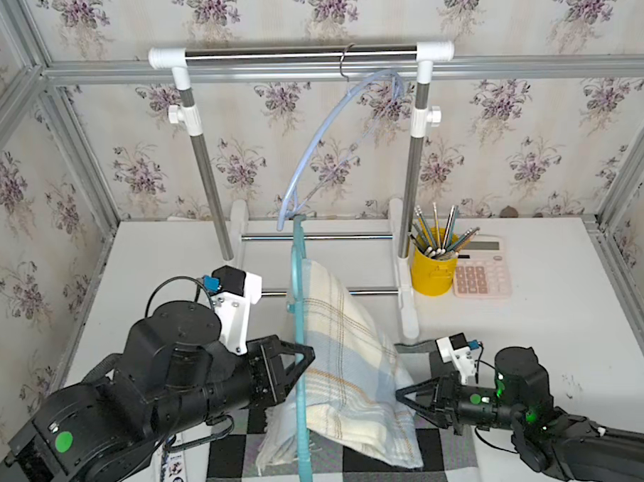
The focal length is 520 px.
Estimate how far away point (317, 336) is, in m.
0.695
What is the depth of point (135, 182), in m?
1.191
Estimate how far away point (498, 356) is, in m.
0.712
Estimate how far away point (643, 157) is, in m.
1.122
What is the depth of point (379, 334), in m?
0.817
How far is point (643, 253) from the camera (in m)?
1.165
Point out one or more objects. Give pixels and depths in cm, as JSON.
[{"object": "yellow pencil cup", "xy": [429, 276], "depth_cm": 103.7}, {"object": "pencils in cup", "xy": [434, 241], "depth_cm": 106.5}]
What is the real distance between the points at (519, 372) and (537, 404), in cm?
5.2
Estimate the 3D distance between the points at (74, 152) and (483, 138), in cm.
86.4
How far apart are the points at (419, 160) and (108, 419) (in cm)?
65.8
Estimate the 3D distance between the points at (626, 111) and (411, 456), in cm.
82.5
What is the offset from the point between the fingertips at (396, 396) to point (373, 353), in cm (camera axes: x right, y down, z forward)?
-3.9, -7.5, -4.1
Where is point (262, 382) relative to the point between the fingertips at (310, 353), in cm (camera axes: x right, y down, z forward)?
-4.0, 1.3, -9.7
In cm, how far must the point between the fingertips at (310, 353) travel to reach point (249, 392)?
11.1
